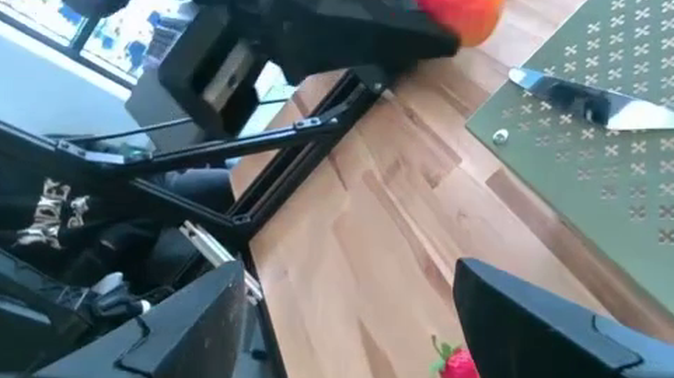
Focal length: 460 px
### In order to align with the small red toy strawberry, should the arm translate left or right? Answer in a sentence.
The lateral correction needed for the small red toy strawberry is to the right.

### teleop check: sideways distance from claw to the knife? Answer in a sentence.
The left/right displacement of the knife relative to the tool tip is 14.0 cm to the right.

### The pale green perforated stand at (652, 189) is on the left or the right of the end effector? Answer in a sentence.
To line up with the pale green perforated stand, the gripper must shift right.

### For alignment with the small red toy strawberry, how much vertical motion in the tool frame does the gripper need? Answer in a sentence.
The vertical component of the small red toy strawberry's offset from the gripper axis, in the wrist image, is 20.3 cm down.

### How far ahead of the fingertips is the pale green perforated stand, measured along the gripper's pointing direction? Answer in a sentence.
Ignoring sideways offset, the pale green perforated stand is ahead of the fingertips along the approach axis by 9.6 cm.

